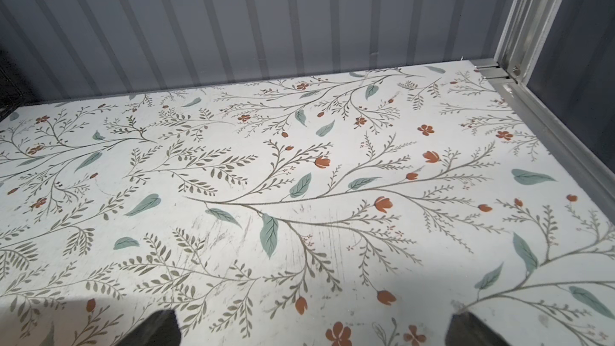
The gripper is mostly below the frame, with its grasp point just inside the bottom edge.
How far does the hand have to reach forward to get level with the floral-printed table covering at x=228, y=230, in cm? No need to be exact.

13 cm.

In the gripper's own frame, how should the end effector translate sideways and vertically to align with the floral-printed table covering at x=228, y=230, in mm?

74 mm to the left and 69 mm down.

